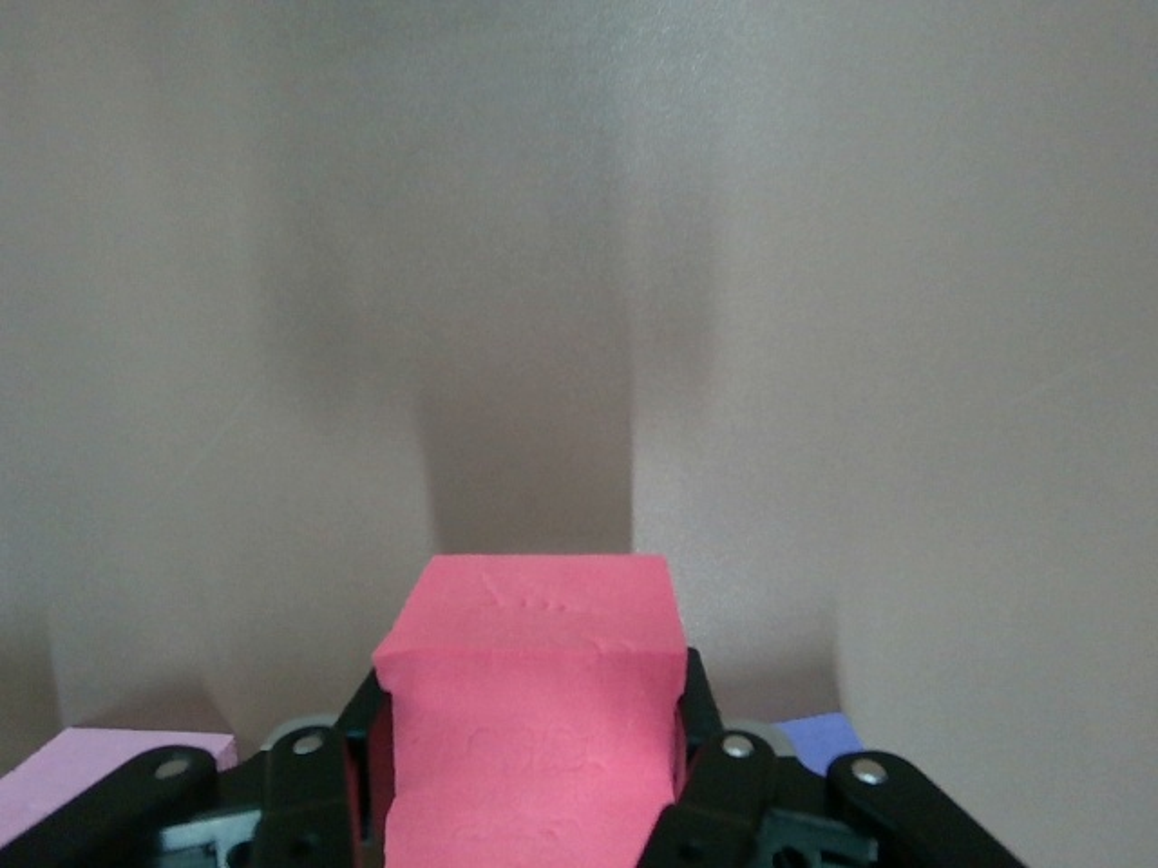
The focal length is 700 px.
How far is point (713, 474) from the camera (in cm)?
23.6
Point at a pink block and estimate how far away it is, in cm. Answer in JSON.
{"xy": [532, 673], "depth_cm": 12.9}
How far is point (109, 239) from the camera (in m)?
0.23
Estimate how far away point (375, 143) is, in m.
0.22
